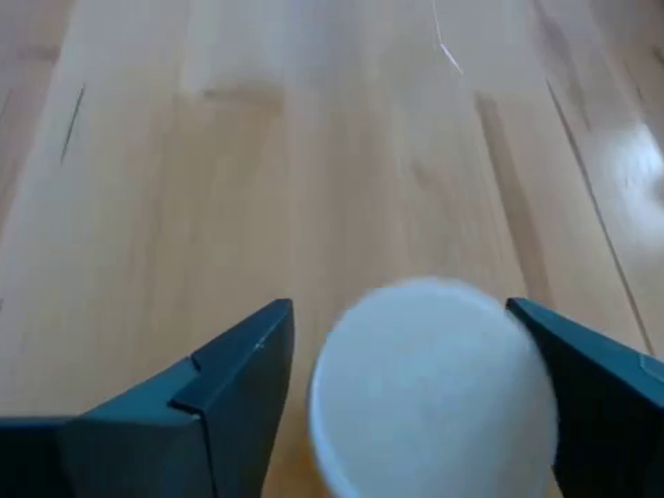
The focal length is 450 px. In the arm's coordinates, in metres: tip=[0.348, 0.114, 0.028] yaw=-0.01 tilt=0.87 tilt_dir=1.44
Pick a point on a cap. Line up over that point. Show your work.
Cap: at (426, 381)
Going straight down, the gripper lands at: (413, 327)
Offset right in the image: about -0.004 m
Offset up in the image: about -0.018 m
Image right, in the arm's axes = (cos(yaw), sin(yaw)) = (cos(-0.01), sin(-0.01)) = (1.000, -0.010)
Image up, in the arm's axes = (-sin(yaw), cos(yaw)) = (0.010, 1.000)
Move = offset right * image right + offset up * image up = -0.004 * (1.000, -0.010) + (-0.018) * (0.010, 1.000) = (-0.004, -0.018) m
New position = tip + move = (0.348, 0.114) + (-0.004, -0.018) = (0.344, 0.096) m
Distance to move = sqrt((-0.004)^2 + (-0.018)^2) = 0.018 m
Lined up before moving (within 0.02 m)? 0.018 < 0.02, so yes
